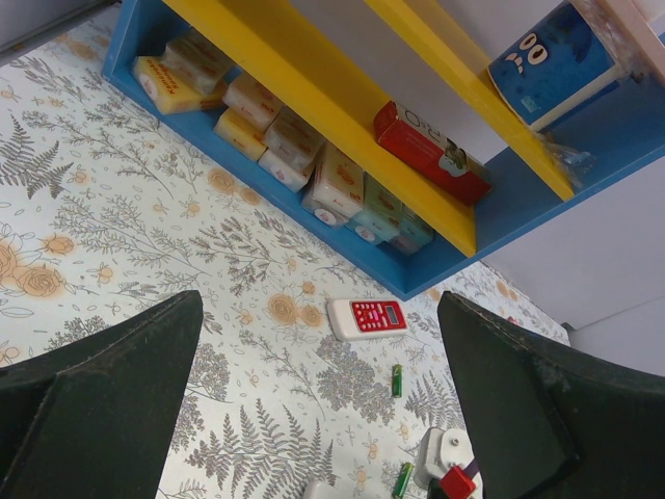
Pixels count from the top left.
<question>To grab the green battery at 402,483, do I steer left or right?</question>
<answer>I'd say right.</answer>
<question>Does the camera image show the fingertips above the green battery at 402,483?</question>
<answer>Yes.</answer>
